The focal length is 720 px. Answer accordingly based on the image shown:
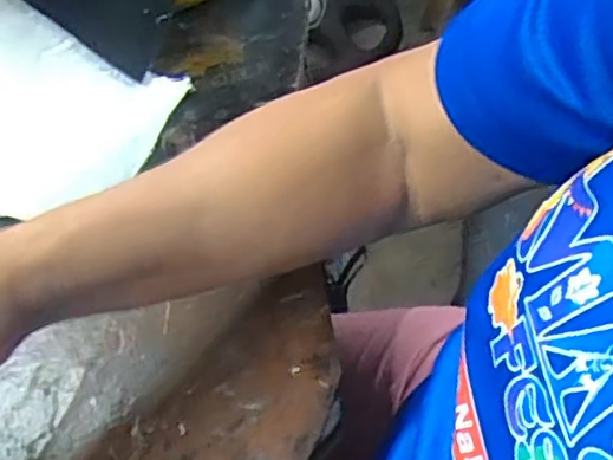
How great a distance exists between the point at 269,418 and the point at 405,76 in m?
0.184

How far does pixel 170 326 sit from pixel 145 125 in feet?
0.764

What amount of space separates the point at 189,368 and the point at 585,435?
0.683 ft

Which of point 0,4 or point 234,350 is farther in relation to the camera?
point 0,4

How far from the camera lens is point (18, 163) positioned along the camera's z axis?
56.1cm

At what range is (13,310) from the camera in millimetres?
275

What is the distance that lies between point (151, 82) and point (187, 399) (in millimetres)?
283

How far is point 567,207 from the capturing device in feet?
0.828

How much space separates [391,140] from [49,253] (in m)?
0.170

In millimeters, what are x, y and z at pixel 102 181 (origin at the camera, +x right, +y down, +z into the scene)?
(-169, -39, 587)

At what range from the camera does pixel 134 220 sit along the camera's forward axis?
1.007ft

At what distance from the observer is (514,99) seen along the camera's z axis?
0.964 ft

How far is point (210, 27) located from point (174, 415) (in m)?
0.352

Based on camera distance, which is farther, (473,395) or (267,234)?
(267,234)

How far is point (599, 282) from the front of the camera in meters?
0.238

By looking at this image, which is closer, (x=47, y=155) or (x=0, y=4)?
(x=0, y=4)

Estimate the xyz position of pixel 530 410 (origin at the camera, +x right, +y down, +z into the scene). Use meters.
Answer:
(0.081, 0.066, 0.260)

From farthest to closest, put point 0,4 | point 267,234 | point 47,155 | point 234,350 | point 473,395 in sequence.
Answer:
point 47,155, point 0,4, point 234,350, point 267,234, point 473,395

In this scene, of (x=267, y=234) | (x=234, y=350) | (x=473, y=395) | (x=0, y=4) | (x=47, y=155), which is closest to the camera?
(x=473, y=395)

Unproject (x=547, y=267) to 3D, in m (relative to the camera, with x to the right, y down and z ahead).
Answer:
(0.085, 0.014, 0.258)

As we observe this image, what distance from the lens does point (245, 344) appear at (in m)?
0.388

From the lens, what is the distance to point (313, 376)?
0.374 meters

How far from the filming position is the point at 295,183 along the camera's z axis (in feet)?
1.101
